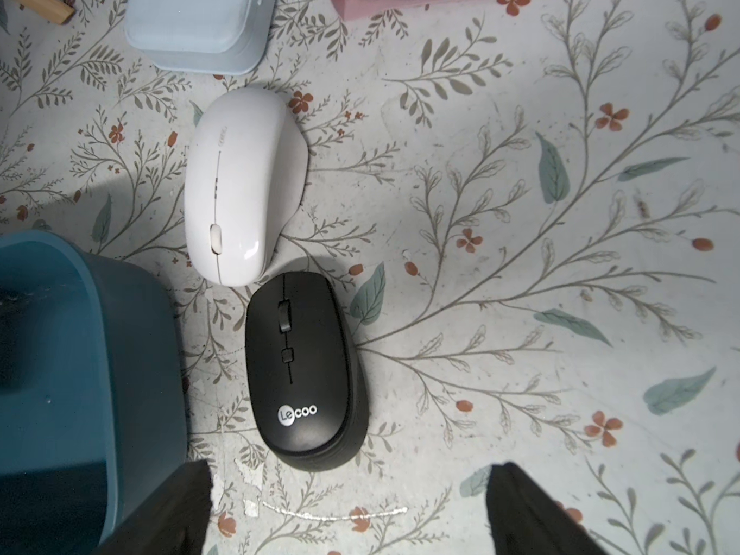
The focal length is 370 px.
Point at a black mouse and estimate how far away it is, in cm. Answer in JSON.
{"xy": [308, 393], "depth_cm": 17.8}
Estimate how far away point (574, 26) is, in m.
0.189
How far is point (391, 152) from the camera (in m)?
0.210
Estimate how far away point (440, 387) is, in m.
0.193
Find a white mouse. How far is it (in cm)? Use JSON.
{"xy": [246, 158], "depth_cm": 19.8}
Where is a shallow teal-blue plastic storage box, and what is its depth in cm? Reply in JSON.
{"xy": [69, 441], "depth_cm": 24.6}
